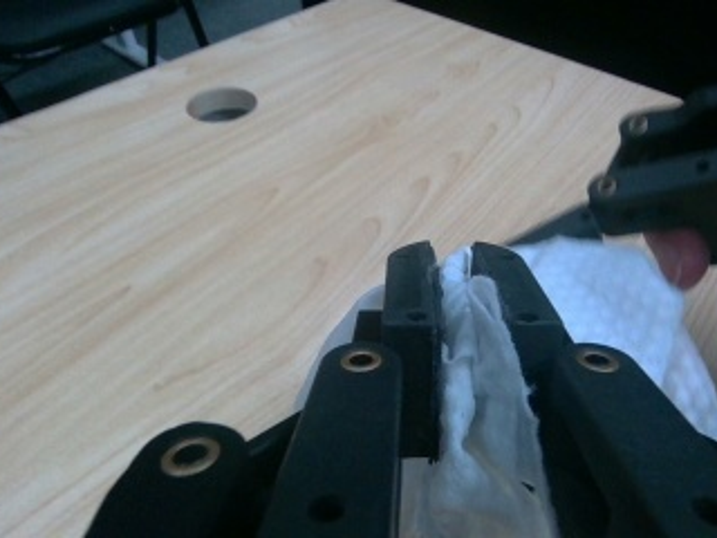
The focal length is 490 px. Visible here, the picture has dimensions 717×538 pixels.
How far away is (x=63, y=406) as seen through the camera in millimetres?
208

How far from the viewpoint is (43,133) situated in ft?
1.125

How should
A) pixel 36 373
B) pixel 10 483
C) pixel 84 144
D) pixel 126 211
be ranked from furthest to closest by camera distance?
1. pixel 84 144
2. pixel 126 211
3. pixel 36 373
4. pixel 10 483

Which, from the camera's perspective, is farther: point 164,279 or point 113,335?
point 164,279

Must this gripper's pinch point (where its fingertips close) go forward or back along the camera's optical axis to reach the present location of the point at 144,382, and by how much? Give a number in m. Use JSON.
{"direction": "forward", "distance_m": 0.102}

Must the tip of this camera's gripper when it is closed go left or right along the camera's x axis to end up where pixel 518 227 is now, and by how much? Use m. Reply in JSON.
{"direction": "right", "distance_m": 0.071}

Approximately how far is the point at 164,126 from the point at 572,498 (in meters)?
0.352

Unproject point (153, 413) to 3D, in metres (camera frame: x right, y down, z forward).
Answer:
(-0.082, 0.058, 0.204)

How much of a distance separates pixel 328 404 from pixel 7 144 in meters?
0.364

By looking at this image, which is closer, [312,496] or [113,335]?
[312,496]

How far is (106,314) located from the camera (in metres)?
0.239

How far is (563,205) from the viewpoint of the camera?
11.19 inches

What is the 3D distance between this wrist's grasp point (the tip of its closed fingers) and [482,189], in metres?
0.201

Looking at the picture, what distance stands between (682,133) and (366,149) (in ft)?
0.725

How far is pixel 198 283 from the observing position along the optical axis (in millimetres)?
250

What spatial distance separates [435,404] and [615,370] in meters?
0.028

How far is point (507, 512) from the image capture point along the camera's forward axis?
6.9 centimetres

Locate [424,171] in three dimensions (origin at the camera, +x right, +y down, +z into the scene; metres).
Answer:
(0.043, -0.062, 0.309)

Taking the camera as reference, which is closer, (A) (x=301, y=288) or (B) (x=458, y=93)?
(A) (x=301, y=288)

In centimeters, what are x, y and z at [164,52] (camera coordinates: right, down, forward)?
(-56.7, -63.9, 149.1)

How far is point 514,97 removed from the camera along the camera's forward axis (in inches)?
14.62

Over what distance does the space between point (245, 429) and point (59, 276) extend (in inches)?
5.22

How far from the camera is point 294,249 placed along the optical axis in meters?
0.264

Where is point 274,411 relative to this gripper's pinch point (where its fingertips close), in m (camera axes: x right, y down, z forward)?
(-0.054, 0.050, 0.090)

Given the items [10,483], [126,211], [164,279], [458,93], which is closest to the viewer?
[10,483]

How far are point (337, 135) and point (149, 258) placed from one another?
5.80 inches

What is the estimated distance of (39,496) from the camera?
0.185 m
